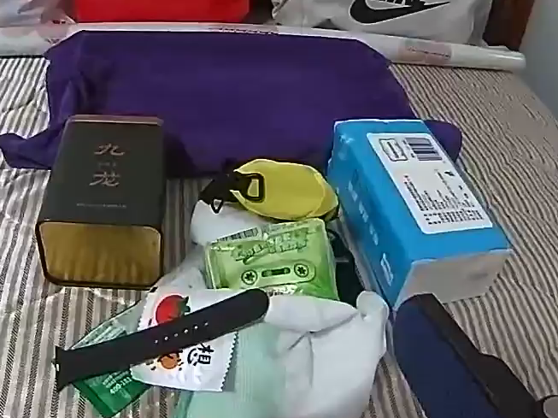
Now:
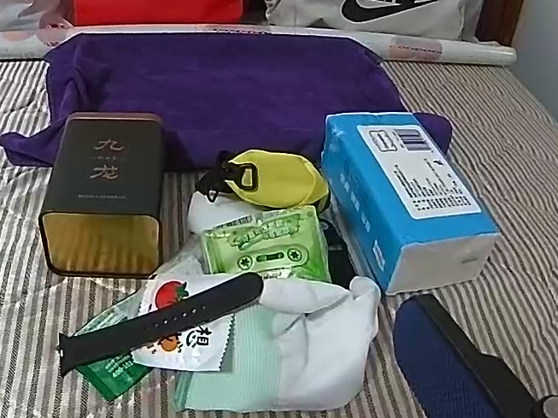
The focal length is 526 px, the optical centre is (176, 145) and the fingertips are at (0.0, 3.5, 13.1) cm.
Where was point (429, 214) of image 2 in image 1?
[440, 228]
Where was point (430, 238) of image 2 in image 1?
[441, 254]
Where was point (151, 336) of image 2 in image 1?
[151, 352]
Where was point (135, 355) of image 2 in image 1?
[134, 371]
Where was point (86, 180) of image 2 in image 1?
[86, 187]
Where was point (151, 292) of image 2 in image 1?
[151, 306]
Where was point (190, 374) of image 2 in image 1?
[190, 393]
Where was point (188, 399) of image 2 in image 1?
out of view
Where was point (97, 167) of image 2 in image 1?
[97, 174]
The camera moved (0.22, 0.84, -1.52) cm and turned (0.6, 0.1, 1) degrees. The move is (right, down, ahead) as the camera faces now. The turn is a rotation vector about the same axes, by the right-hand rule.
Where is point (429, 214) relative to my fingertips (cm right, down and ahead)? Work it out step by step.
Same point in image 1: (440, 228)
Lens distortion: too large to triangulate
Depth by eye ≈ 33.3 cm
Right of the camera ≈ 17.6 cm
Down from the camera ≈ 4.8 cm
Offset = (right, down, depth) − fingertips = (17.6, 4.8, 33.3) − (0.0, 3.5, 13.1) = (17.6, 1.3, 20.2) cm
Is that point where the fingertips would close? no
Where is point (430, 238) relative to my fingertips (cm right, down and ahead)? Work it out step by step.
Same point in image 1: (441, 254)
Lens distortion: too large to triangulate
Depth by eye ≈ 31.7 cm
Right of the camera ≈ 16.9 cm
Down from the camera ≈ 6.1 cm
Offset = (right, down, depth) − fingertips = (16.9, 6.1, 31.7) − (0.0, 3.5, 13.1) = (16.9, 2.6, 18.6) cm
Is that point where the fingertips would close? no
